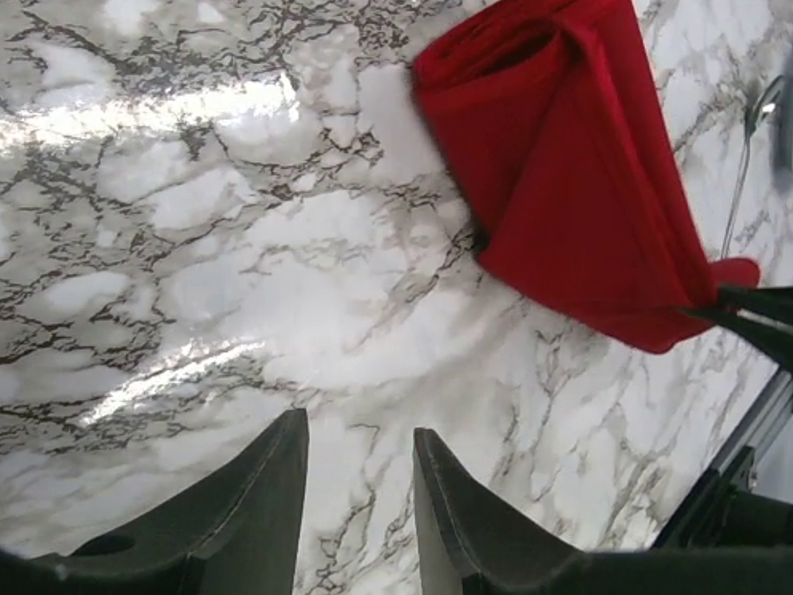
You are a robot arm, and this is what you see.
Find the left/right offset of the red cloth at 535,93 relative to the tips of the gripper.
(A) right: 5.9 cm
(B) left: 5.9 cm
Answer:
(A)
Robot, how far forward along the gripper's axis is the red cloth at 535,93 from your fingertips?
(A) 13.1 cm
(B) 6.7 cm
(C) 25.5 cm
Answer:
(A)
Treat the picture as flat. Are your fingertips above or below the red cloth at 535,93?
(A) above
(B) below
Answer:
(B)
